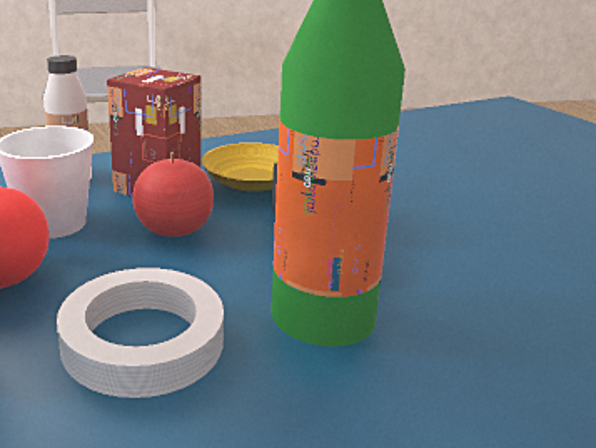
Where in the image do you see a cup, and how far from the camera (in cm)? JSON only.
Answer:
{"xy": [50, 176], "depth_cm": 52.3}

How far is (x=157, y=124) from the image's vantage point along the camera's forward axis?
0.595m

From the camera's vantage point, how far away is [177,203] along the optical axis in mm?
538

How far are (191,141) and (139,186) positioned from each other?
0.109 metres

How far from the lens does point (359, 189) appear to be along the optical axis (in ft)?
1.327

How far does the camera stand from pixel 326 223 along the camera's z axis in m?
0.412

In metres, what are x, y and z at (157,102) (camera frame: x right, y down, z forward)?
(-0.133, -0.115, 0.585)

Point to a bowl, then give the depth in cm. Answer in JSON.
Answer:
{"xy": [242, 166], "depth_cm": 72.5}

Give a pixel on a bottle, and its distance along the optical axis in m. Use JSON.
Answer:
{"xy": [338, 131], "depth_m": 0.385}

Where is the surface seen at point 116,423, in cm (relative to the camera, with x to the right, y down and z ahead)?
(-10.7, 11.6, 37.3)

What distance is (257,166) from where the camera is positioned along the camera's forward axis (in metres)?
0.728

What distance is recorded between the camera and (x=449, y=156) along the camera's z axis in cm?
80.4

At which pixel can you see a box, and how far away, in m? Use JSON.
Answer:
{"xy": [152, 122], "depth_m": 0.597}

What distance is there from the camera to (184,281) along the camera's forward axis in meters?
0.468

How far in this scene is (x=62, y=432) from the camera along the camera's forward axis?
0.363m
